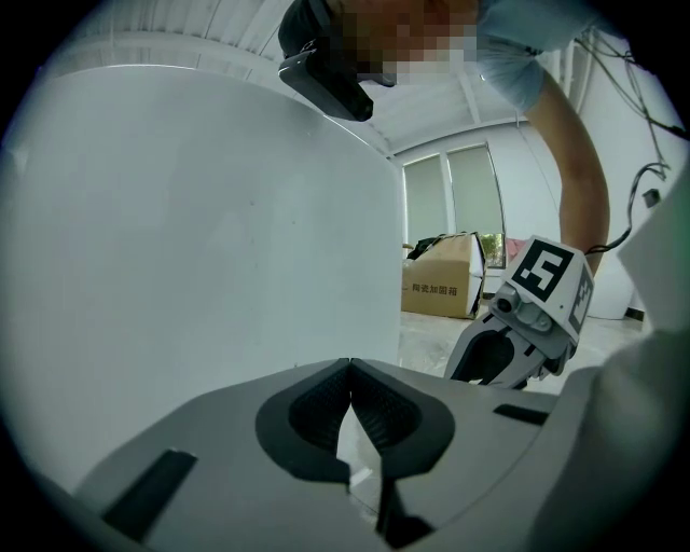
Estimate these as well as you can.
**Question:** Tell me how far it is between point x=410, y=264 and the cardboard box seen at x=441, y=279. (Unit: mm) Roughly is fine.
**Answer:** roughly 296 millimetres

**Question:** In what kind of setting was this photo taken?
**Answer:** An indoor room with white walls

**Question:** Need depth of point x=271, y=357 from the camera. (Unit: mm) Roughly is fine.
**Answer:** roughly 168 millimetres

**Question:** Please compare point x=412, y=224 and point x=376, y=205 and say which is nearer to the camera.
**Answer:** point x=376, y=205

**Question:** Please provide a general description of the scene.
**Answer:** The photo shows a bright indoor room through a wide-angle lens, with the grey and black jaws of a gripper in the foreground and a large plain white panel on the left. A person wearing a dark headset leans in from above, with one arm extending down toward a second gripper that bears a black and white square marker. Windows and a brown container are visible in the background.

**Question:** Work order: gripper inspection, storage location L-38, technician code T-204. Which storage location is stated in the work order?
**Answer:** L-38

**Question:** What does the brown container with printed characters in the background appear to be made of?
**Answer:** Cardboard

**Question:** Is point x=410, y=264 or the cardboard box seen at x=441, y=279 the nearer one?
**Answer:** the cardboard box seen at x=441, y=279

